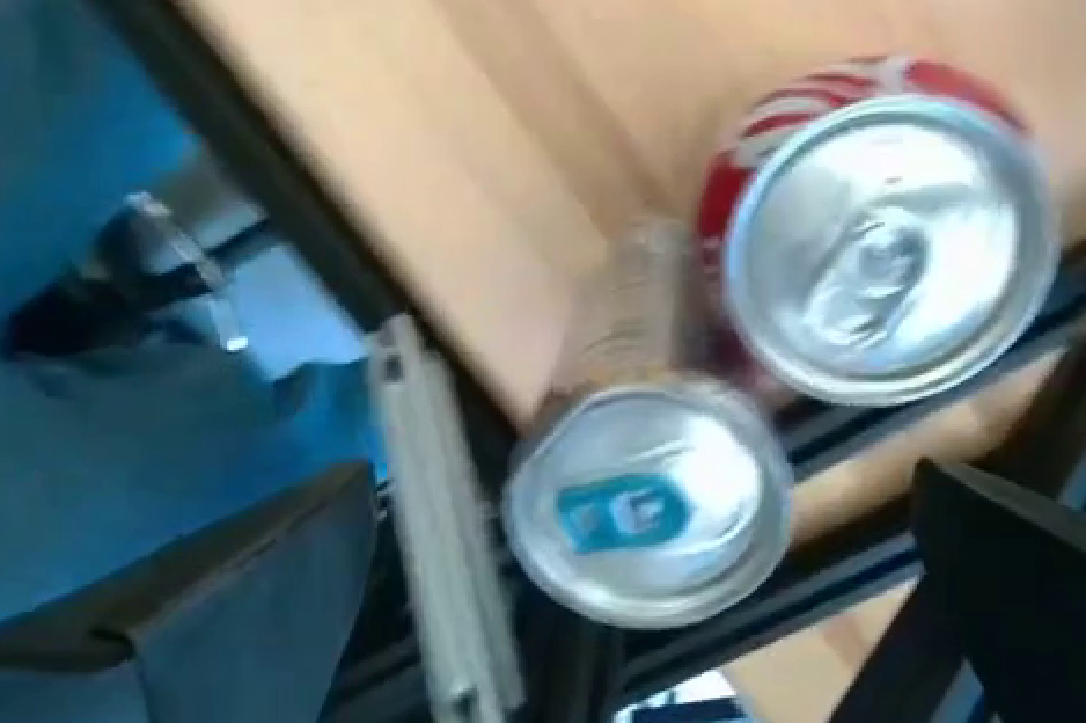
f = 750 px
Operator: To bring the silver soda can at (649, 485) to the red cola can at (876, 207), is the motion to the right or to the left in the image?
Robot: right
Operator: is the red cola can at (876, 207) too wide for a gripper opening of 29 mm? (yes/no)
Robot: yes
Operator: Judging by the image, which way, down or up, should the silver soda can at (649, 485) go to reach the red cola can at (876, 207)?
Robot: up
